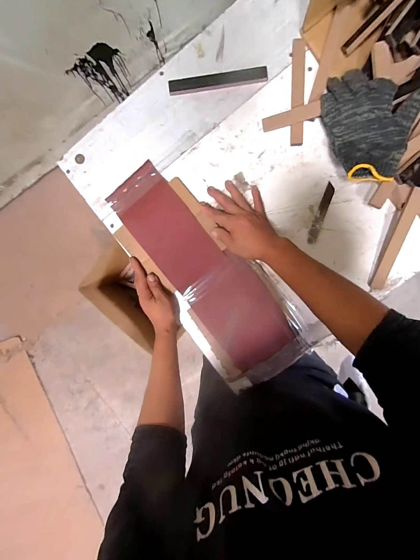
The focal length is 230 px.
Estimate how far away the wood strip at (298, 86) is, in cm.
41.4
